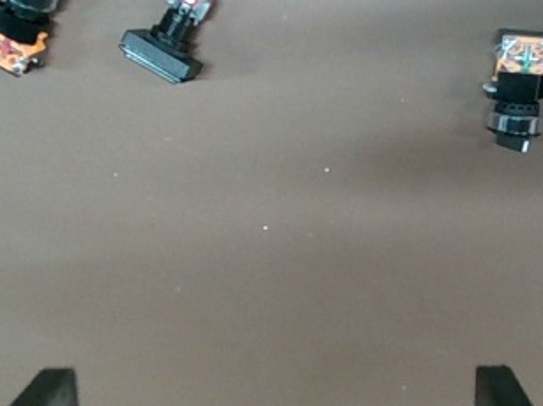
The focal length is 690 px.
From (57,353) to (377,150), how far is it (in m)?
0.335

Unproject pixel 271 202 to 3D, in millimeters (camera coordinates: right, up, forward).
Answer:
(1, 1, 511)

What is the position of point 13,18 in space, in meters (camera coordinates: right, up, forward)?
(-0.176, 0.127, 0.469)

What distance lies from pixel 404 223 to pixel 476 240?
5.3cm

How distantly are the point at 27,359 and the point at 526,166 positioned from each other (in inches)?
17.70

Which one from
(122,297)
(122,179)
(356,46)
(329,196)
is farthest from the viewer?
(122,297)

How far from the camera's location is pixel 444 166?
471 mm

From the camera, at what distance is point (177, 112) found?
50.0cm

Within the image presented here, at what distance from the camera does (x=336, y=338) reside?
545 mm

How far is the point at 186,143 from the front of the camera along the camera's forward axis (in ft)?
1.668

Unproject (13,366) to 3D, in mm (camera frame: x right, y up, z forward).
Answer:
(-225, -142, 631)

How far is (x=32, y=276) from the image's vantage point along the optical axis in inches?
23.13

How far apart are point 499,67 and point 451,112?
50 millimetres

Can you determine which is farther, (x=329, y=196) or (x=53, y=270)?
(x=53, y=270)

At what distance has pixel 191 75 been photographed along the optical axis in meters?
0.469

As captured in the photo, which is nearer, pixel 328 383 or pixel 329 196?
pixel 329 196

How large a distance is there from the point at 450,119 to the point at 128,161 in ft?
0.790

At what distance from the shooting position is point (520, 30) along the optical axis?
1.373 feet

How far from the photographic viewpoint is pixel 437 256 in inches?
19.63

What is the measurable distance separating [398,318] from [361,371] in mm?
58

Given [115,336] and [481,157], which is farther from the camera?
[115,336]

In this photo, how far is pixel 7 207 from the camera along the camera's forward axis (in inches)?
22.29

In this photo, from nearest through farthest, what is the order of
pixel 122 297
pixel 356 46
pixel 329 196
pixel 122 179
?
pixel 356 46 < pixel 329 196 < pixel 122 179 < pixel 122 297
